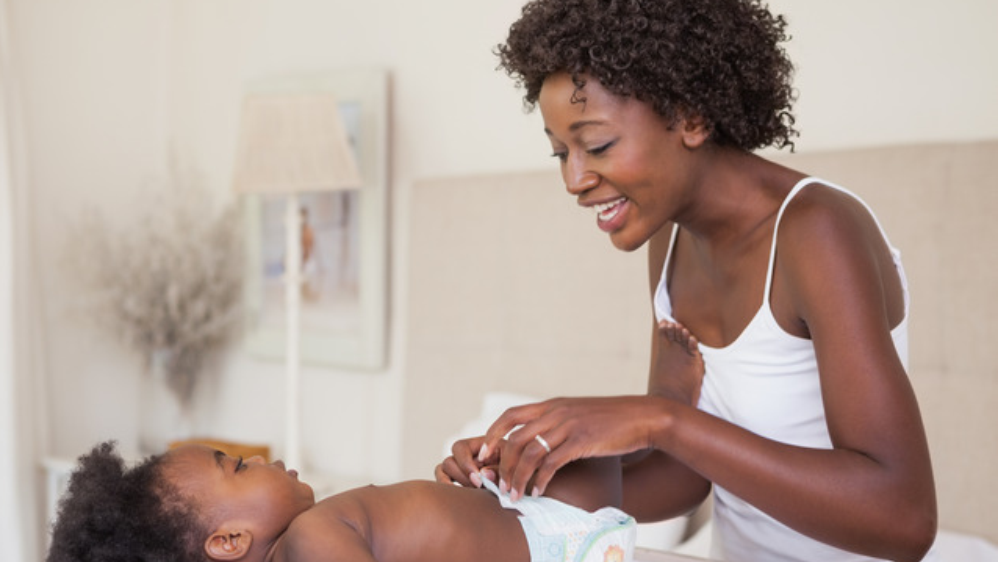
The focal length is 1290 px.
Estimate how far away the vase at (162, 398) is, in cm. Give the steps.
Opposite edges: (161, 349), (160, 452)
Real size ≈ 37.3 cm
Apparent size = √((161 − 160)² + (452 − 349)²) = 103 px
Depth = focal length × real size / apparent size = 1290 × 37.3 / 103 = 467.2 cm
